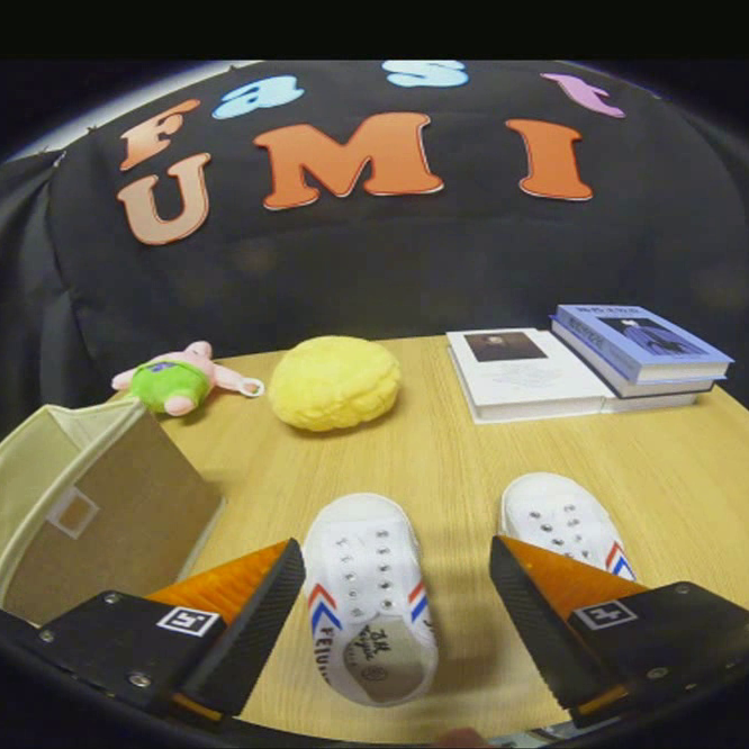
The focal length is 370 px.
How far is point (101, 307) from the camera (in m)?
0.770
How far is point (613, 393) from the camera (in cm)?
38.9
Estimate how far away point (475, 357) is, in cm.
52.3
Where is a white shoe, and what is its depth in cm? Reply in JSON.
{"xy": [551, 513], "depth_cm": 23.0}
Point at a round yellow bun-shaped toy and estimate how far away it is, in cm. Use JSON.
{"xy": [332, 389], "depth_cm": 37.7}
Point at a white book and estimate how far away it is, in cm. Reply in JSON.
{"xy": [526, 380], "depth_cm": 43.5}
